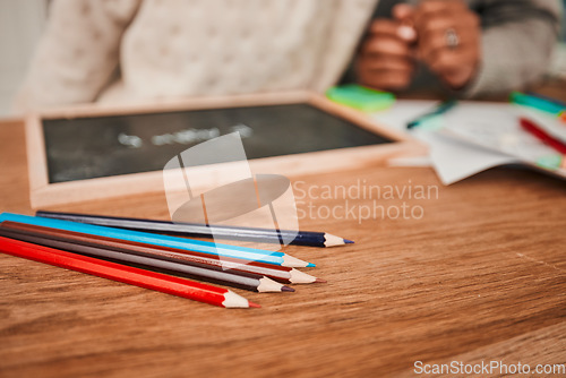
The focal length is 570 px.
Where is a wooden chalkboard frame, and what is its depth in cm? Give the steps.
Location: (208, 177)
Edges: (28, 163), (419, 143)
Span in the image = √((419 - 28)² + (163 - 143)²) = 392 px
Real span ≈ 27.2 cm
Distance = focal length · real span / span in the image = 570 · 27.2 / 392 = 39.6 cm
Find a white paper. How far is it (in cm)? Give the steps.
Location: (460, 157)
Edges: (416, 136), (515, 162)
Span in the image = √((515 - 416)² + (162 - 136)²) = 102 px
Real span ≈ 7.6 cm
Distance = focal length · real span / span in the image = 570 · 7.6 / 102 = 42.5 cm
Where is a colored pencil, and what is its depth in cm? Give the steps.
Location: (203, 229)
Edges: (35, 213), (352, 242)
Span in the image = √((352 - 35)² + (242 - 213)²) = 318 px
Real span ≈ 17.4 cm
Distance = focal length · real span / span in the image = 570 · 17.4 / 318 = 31.2 cm
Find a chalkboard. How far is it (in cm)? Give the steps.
Location: (188, 130)
Edges: (45, 147), (392, 140)
Span in the image = √((392 - 45)² + (147 - 140)²) = 347 px
Real span ≈ 26.7 cm
Distance = focal length · real span / span in the image = 570 · 26.7 / 347 = 43.9 cm
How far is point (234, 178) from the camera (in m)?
0.372
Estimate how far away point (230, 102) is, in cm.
52.5
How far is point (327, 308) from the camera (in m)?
0.271
